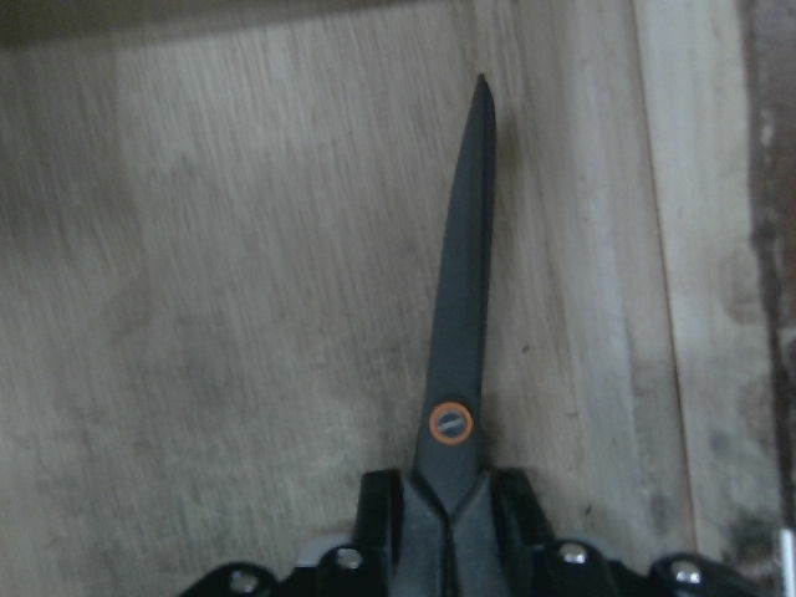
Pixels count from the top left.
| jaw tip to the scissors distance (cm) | 2.5 |
